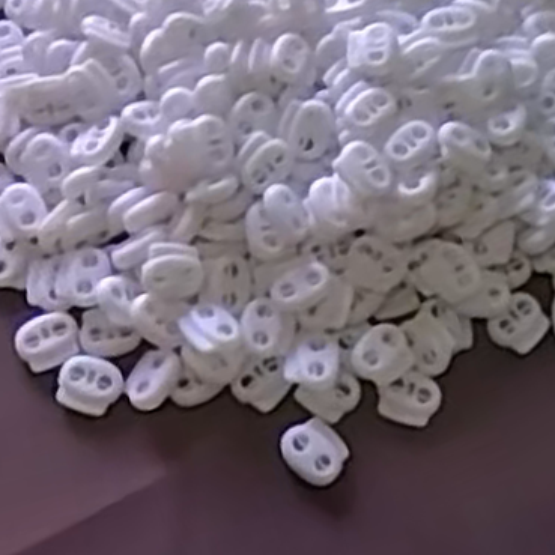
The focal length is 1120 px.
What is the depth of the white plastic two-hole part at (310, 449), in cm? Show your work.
Endpoints: (285, 430), (340, 476)
Real size ~ 2.4 cm
Size in pixels = sqrt((340 - 285)**2 + (476 - 430)**2) = 72 px
Depth = focal length * real size / size in pixels = 1120 * 2.4 / 72 = 37.3 cm
